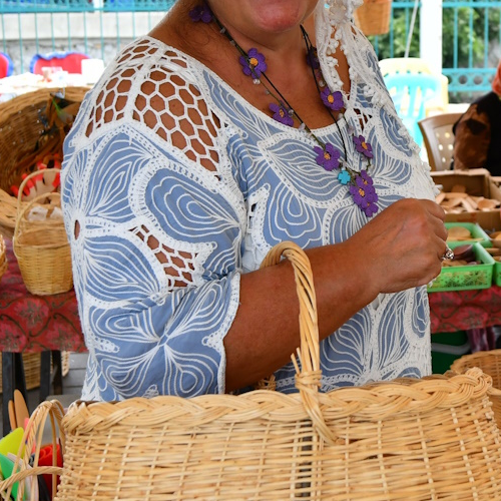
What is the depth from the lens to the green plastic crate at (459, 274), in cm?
345.3
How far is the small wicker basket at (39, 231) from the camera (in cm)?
306.4
